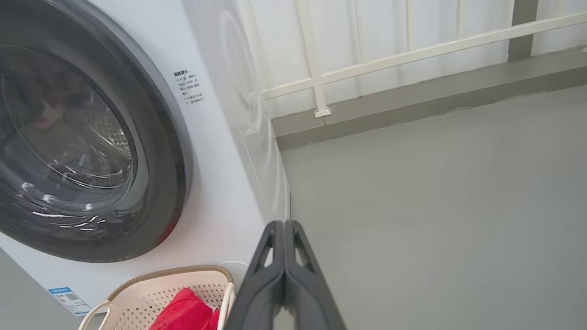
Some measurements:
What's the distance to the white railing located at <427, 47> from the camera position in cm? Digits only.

139.5

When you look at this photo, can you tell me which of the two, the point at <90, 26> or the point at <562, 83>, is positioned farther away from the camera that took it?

point at <562, 83>

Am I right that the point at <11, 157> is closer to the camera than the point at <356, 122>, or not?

yes

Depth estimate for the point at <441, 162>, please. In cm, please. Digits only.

101.4

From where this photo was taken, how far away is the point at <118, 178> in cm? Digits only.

54.6

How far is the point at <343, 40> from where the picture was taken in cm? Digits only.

141.6

